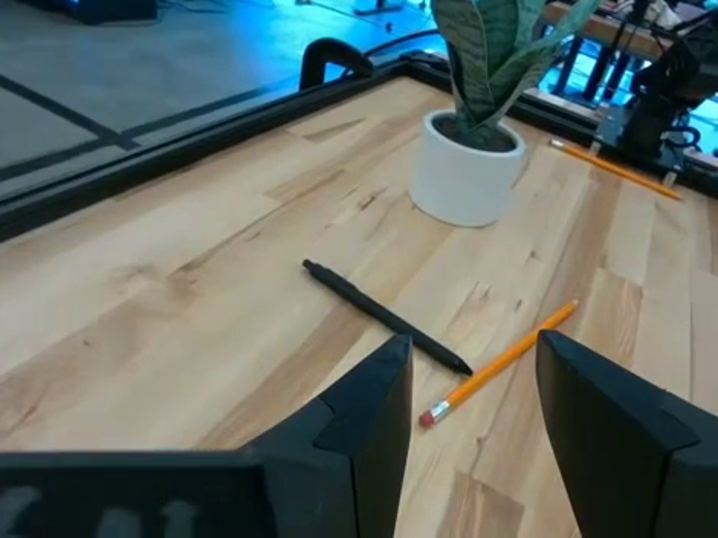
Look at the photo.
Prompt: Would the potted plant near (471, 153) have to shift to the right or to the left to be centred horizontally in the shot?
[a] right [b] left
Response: b

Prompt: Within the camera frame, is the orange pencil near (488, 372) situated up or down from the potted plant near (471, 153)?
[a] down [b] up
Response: a

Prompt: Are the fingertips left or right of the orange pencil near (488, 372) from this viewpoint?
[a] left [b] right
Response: a

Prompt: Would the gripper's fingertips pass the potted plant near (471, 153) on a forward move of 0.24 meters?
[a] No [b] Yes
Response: a

